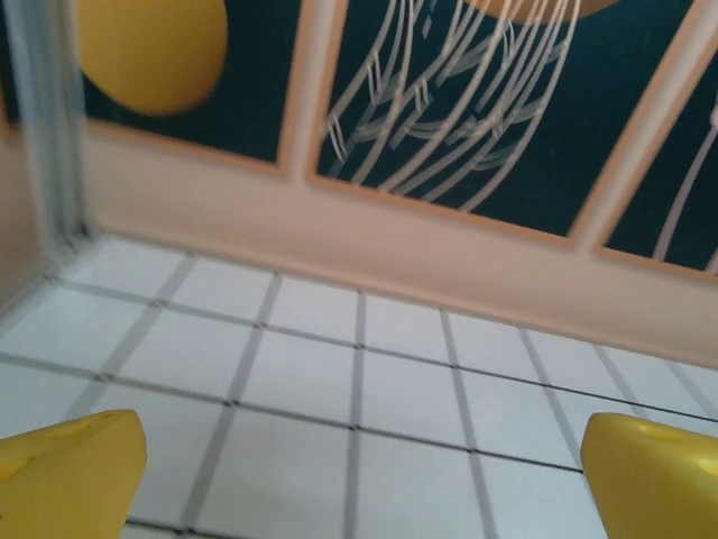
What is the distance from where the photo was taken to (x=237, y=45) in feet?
1.44

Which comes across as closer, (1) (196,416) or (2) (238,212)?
(1) (196,416)

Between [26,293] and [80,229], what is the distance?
14.2cm

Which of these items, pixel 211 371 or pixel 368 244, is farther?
pixel 368 244

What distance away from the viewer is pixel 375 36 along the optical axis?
0.43 meters

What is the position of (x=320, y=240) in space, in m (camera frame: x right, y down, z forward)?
(-0.044, -0.038, 0.540)

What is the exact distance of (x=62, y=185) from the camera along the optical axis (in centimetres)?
49.0

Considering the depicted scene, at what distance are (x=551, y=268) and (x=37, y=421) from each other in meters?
0.53

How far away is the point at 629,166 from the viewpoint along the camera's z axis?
18.86 inches

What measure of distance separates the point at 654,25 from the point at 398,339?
38.8cm

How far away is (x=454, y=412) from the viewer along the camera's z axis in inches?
15.62

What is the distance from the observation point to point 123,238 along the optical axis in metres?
0.51

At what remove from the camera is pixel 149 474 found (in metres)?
0.29

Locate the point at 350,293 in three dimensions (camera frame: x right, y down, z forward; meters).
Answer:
(-0.007, 0.025, 0.520)

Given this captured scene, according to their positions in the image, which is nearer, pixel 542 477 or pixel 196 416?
pixel 196 416

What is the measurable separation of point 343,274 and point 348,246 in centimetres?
3.7

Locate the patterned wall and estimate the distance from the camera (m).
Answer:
(449,112), 0.461 m

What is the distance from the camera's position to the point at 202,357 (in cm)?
38.3
